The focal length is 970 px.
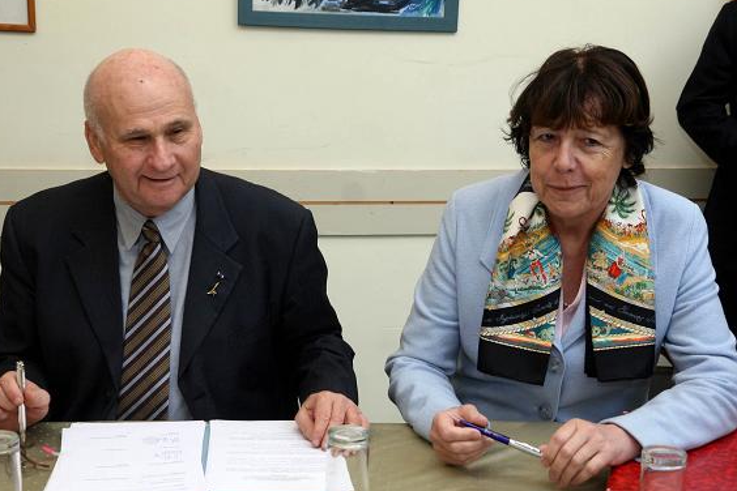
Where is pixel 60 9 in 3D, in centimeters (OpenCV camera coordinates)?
(-109, -84, 343)

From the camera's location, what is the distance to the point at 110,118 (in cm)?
220

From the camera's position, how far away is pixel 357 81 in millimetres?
3639

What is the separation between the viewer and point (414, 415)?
199 centimetres

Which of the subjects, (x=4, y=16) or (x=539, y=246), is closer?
(x=539, y=246)

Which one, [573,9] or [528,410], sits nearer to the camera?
[528,410]

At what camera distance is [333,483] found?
1.69 m

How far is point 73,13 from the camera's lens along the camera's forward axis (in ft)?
11.3

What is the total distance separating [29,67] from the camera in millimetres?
3450

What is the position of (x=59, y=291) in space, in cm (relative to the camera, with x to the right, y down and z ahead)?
(-73, 11, 226)

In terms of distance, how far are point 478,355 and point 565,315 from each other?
0.72 feet

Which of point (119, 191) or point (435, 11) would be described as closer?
point (119, 191)

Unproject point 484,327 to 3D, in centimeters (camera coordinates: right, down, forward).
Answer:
(26, 19, 220)

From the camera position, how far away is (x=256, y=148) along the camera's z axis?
11.9 feet

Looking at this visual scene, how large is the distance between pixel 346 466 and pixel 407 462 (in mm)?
168

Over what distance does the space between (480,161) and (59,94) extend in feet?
5.24

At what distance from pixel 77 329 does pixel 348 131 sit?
5.52 ft

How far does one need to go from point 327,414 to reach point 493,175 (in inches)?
81.3

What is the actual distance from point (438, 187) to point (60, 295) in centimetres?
182

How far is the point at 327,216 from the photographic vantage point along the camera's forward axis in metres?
3.69

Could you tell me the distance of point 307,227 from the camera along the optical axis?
7.94 feet
